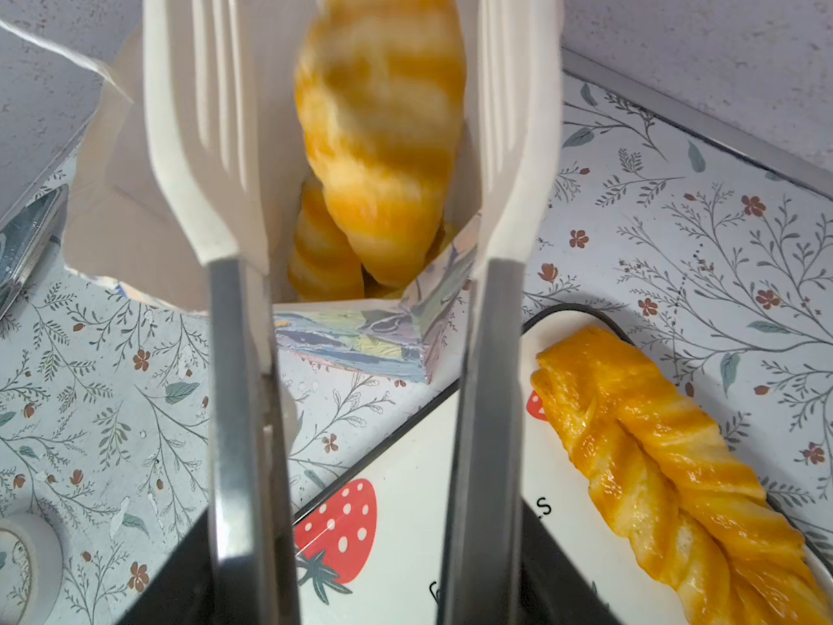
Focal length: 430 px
For the TCP to aim directly at the striped croissant at (385, 90), the required in-plane correction is 5 millimeters to the right and 64 millimeters up.
